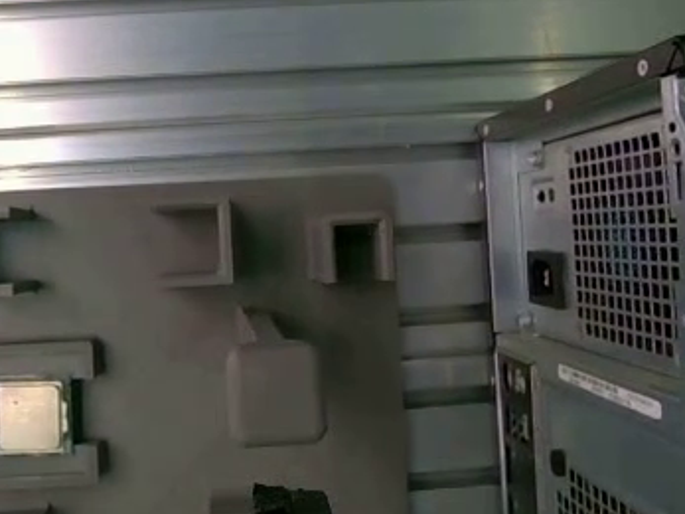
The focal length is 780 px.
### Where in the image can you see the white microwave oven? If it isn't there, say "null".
null

